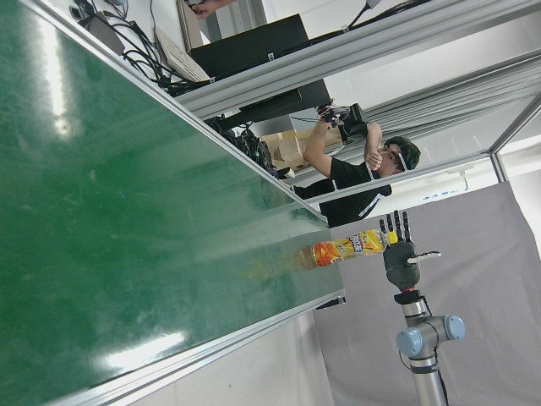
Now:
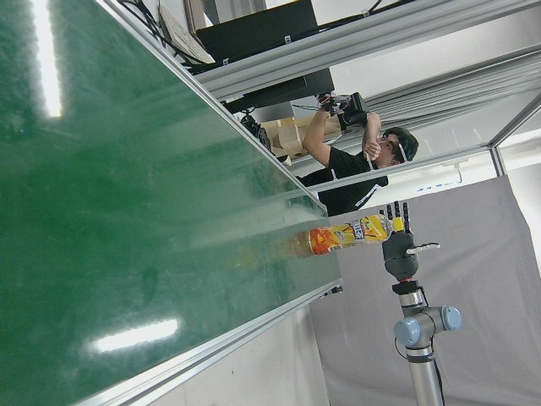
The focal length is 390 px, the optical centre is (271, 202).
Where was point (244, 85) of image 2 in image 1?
[234, 102]
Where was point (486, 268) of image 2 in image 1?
[491, 275]
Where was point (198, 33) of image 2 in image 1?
[192, 52]
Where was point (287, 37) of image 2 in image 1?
[271, 54]
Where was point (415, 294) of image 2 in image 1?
[418, 304]
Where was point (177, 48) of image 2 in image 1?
[173, 67]
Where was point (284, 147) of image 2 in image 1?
[285, 160]
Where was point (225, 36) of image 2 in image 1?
[217, 54]
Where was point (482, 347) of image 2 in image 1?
[490, 356]
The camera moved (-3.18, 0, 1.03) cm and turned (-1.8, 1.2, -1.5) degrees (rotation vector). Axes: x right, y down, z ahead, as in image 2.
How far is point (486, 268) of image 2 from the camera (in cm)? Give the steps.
Same point in image 1: (491, 275)
Lens distortion: small
Corrected for the turn = (491, 275) rotated by (1.8, -1.2, 1.5) degrees = (477, 267)
Disparity in x = 477 - 486 = -9 px, too small to triangulate
Depth ~ 157.0 cm
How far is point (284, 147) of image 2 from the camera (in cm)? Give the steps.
Same point in image 1: (285, 160)
Lens distortion: small
Corrected for the turn = (285, 160) rotated by (1.8, -1.2, 1.5) degrees = (278, 148)
Disparity in x = 278 - 284 = -6 px, too small to triangulate
Depth ~ 205.1 cm
